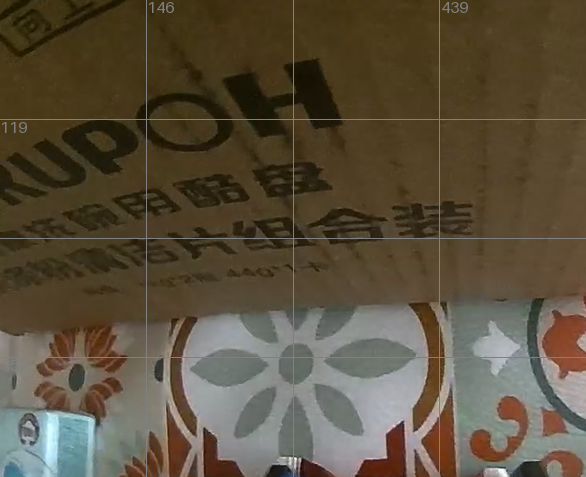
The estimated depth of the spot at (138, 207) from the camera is 3.3 inches.
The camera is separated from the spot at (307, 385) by 5.3 inches.
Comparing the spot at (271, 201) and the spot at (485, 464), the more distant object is the spot at (485, 464).
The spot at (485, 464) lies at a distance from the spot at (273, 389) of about 2.6 inches.
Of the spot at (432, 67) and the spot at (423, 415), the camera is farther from the spot at (423, 415).
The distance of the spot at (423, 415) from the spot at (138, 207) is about 3.5 inches.
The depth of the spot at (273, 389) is 5.4 inches.
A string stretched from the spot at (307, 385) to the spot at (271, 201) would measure 2.9 inches.
